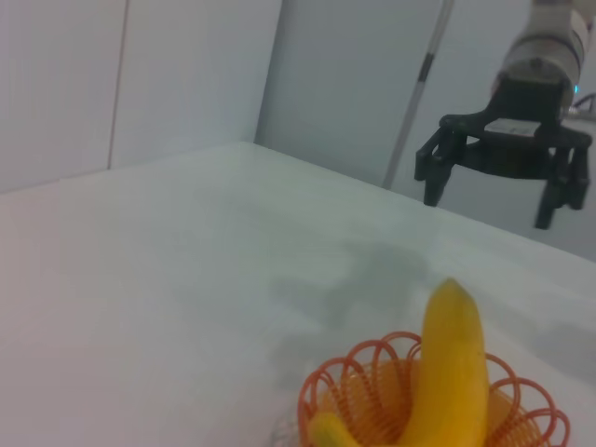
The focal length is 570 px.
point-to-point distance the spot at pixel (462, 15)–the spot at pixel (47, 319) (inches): 25.2
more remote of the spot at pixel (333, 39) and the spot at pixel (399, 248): spot at pixel (333, 39)
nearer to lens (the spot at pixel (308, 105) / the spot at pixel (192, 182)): spot at pixel (192, 182)
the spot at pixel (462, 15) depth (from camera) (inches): 29.7
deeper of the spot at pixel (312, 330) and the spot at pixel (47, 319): spot at pixel (312, 330)
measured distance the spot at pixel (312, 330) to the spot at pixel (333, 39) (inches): 20.9
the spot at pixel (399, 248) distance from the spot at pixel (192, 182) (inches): 9.8
